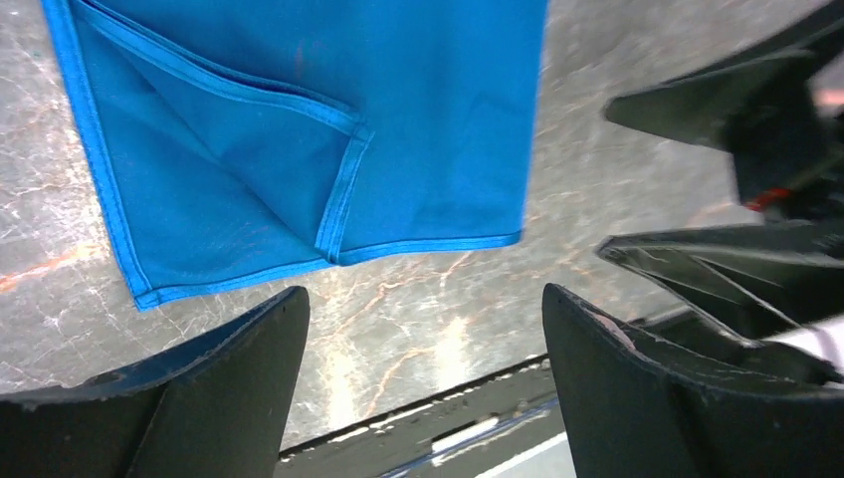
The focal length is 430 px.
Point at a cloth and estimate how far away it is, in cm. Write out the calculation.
Location: (306, 128)
Opposite edges: (87, 154), (529, 154)
Apparent size = 529 - 87 = 442 px
Actual size ≈ 24.7 cm
Distance = focal length · actual size / apparent size = 430 · 24.7 / 442 = 24.0 cm
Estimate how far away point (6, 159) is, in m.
0.172
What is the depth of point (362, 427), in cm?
32.6
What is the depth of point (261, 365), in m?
0.107
